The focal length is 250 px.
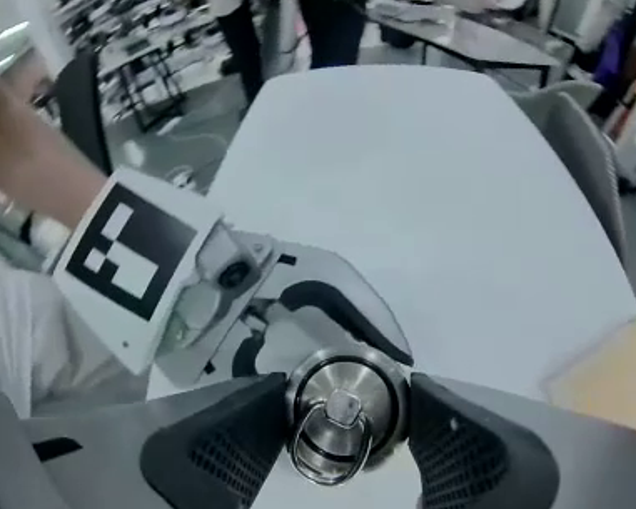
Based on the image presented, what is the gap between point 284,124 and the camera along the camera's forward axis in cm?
42.6

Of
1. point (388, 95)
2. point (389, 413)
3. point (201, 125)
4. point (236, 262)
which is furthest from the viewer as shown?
point (201, 125)

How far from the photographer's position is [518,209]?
270 millimetres

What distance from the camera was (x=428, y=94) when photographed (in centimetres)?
44.2

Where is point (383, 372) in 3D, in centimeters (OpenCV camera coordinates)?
(2.6, 4.9, 9.6)

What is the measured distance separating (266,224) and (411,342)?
211 mm

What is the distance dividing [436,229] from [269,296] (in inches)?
8.46

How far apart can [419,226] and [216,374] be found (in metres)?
0.25

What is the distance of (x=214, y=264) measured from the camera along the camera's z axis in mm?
116

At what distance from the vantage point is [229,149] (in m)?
0.41

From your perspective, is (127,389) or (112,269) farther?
(127,389)

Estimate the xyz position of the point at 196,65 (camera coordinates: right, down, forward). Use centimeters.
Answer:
(-135.1, -200.7, 223.6)

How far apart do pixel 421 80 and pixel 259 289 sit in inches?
23.43

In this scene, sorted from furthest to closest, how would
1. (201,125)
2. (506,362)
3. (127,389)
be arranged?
(201,125) → (127,389) → (506,362)

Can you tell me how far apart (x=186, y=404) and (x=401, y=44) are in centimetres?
357.9

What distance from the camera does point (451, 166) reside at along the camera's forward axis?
322 millimetres

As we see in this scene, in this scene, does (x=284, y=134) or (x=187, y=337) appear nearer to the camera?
(x=187, y=337)

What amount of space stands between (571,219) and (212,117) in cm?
230.5

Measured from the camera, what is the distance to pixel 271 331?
0.24 m

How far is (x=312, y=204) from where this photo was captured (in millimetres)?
314

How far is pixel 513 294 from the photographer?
0.22 metres

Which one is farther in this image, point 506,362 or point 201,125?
point 201,125

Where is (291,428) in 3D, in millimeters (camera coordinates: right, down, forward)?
(-12, 72, 93)
